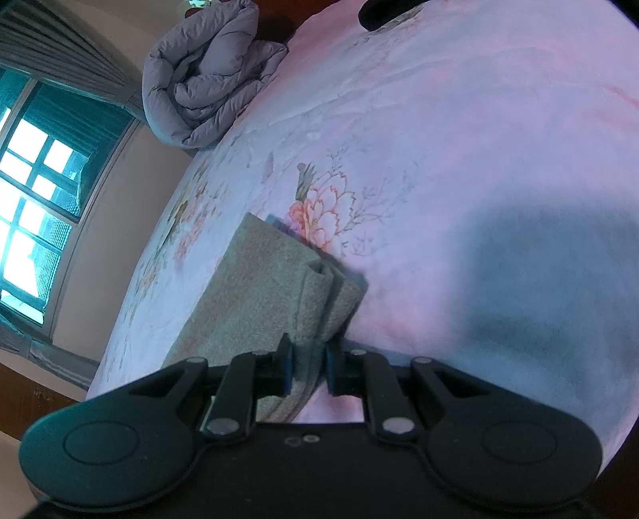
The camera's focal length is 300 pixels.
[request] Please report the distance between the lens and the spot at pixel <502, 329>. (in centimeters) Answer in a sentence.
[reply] In this image, the depth of the spot at pixel <502, 329> is roughly 9.0 centimeters.
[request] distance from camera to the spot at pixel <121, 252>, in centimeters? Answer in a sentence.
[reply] Along the camera's viewing axis, the spot at pixel <121, 252> is 152.5 centimeters out.
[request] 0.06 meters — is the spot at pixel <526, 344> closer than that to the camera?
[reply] no
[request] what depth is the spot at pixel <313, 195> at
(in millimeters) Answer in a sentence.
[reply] The range from the camera to the spot at pixel <313, 195> is 220 millimeters.
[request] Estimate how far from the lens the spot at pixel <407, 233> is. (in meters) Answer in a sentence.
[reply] The distance from the camera to the spot at pixel <407, 233> is 0.141 meters.
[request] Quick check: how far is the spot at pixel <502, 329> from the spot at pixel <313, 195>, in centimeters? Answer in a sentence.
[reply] The segment joining the spot at pixel <502, 329> and the spot at pixel <313, 195> has a length of 16.6 centimeters.
